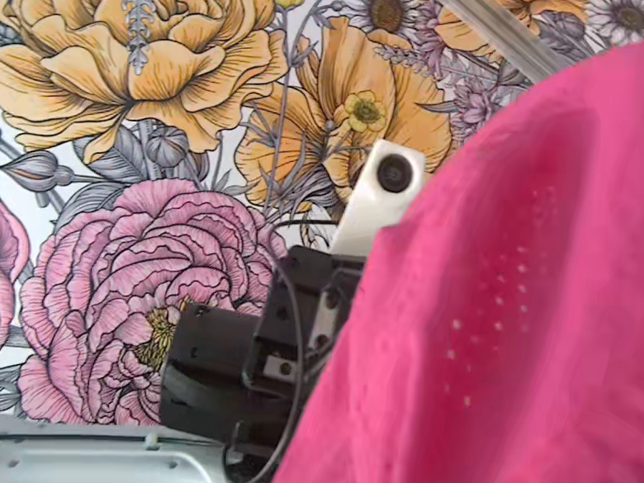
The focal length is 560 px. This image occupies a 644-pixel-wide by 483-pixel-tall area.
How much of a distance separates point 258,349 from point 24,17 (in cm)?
58.3

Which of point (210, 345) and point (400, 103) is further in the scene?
point (400, 103)

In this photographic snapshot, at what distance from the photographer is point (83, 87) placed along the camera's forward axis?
70.7 centimetres

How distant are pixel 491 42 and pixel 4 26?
0.625 m

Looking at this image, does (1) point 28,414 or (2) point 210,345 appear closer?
(2) point 210,345

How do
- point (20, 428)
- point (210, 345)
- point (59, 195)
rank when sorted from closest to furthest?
point (210, 345) < point (20, 428) < point (59, 195)

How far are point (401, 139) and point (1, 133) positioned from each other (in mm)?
483

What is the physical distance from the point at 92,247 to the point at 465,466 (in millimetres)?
699

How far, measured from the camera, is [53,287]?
0.723 metres

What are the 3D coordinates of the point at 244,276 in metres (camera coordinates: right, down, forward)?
(-0.092, 0.037, 0.753)

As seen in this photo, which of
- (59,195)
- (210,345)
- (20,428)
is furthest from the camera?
(59,195)

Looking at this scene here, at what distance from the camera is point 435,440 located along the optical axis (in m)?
0.092

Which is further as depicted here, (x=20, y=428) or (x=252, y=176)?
(x=252, y=176)

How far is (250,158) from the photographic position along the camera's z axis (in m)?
0.740

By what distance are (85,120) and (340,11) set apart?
34.4cm

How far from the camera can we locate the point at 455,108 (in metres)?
0.773

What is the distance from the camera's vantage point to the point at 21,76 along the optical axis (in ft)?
2.293

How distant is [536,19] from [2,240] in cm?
71.5

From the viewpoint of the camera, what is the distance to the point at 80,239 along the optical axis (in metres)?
0.722

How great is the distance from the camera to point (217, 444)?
38.7cm

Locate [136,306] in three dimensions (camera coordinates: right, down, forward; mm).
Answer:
(-217, 68, 737)

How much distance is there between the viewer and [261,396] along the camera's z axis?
1.195 feet

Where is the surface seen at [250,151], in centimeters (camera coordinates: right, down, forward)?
(-8.7, -11.2, 73.9)
